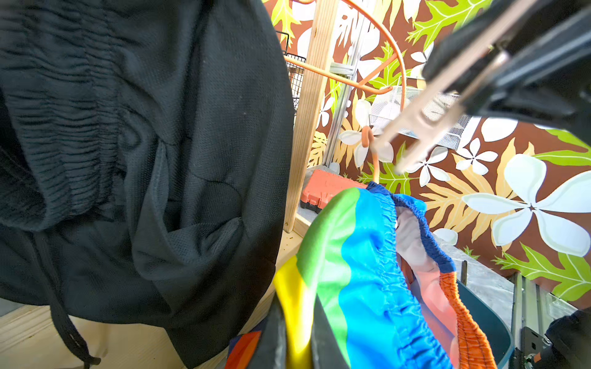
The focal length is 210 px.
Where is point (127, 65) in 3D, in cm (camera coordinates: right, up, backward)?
(-9.1, 6.0, -11.3)

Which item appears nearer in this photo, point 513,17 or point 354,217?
point 513,17

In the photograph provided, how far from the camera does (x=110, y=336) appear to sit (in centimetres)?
32.5

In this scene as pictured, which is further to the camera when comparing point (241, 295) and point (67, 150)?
point (241, 295)

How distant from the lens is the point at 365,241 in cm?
14.2

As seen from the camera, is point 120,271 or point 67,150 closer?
point 67,150

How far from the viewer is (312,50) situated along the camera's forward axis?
376 mm

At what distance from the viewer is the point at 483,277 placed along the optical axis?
1.896ft

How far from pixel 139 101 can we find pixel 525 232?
87.8 cm

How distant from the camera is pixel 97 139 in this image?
0.442ft

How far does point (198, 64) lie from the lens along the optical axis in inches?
4.79

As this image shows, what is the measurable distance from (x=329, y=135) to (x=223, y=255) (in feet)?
2.766

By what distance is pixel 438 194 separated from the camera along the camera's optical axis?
710 mm

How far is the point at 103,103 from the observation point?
12.2 centimetres

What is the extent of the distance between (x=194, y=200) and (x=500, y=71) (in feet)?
0.582

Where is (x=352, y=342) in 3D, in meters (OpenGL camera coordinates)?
(0.033, -0.085, -0.118)

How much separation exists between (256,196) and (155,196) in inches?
2.55
